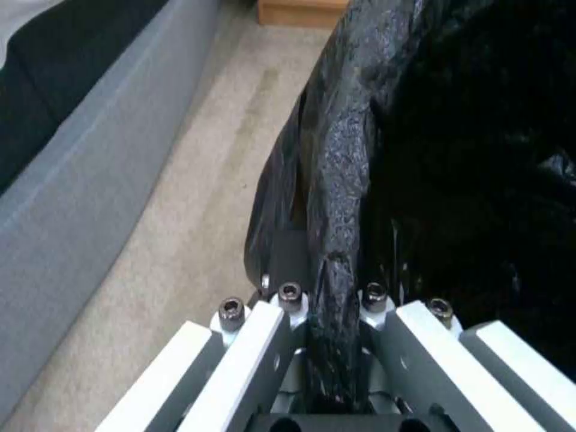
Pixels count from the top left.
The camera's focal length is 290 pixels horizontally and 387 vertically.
> Tell me the distance from the camera to the spot at <194, 273>.
53.2cm
> Please tell me the depth of the spot at <48, 74> as seen from the camera.
41.6cm
> How far off is the spot at <133, 75> from whoever took this picture?
54.3cm
> How far away from the viewer does the spot at <83, 252> sit?
47.9cm
> Which is closer to where the photo was taken from, the spot at <259, 63> or the spot at <41, 351>?
The spot at <41, 351>
> If I'm looking through this camera, how far away is the spot at <231, 122>?
74.2cm
